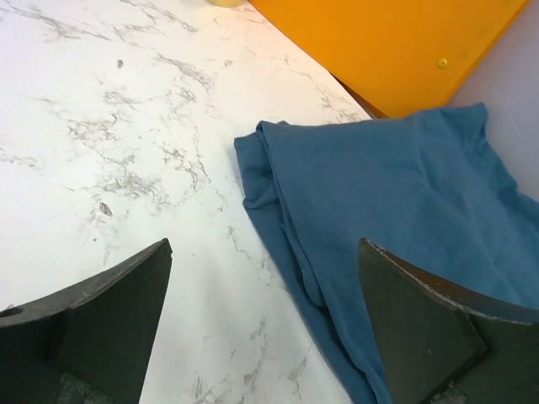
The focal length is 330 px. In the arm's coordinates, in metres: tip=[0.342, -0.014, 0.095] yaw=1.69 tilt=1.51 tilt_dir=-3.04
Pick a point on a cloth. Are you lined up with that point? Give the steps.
Cloth: pixel (418, 184)
Going straight down, the gripper lands at: (243, 310)
Gap right in the picture: about 0.141 m
Gap up in the picture: about 0.105 m
Picture right, in the arm's axes = (cos(yaw), sin(yaw)) = (cos(1.69), sin(1.69)) = (-0.119, 0.993)
Picture up, in the arm's axes = (-sin(yaw), cos(yaw)) = (-0.993, -0.119)
Move = gap right * picture right + gap up * picture up = 0.141 * (-0.119, 0.993) + 0.105 * (-0.993, -0.119) = (-0.121, 0.128) m
Target = tip + move = (0.342, -0.014) + (-0.121, 0.128) = (0.221, 0.114) m
Distance to move = sqrt((-0.121)^2 + 0.128^2) = 0.176 m
Lined up (within 0.02 m)? 0.176 >= 0.02, so no
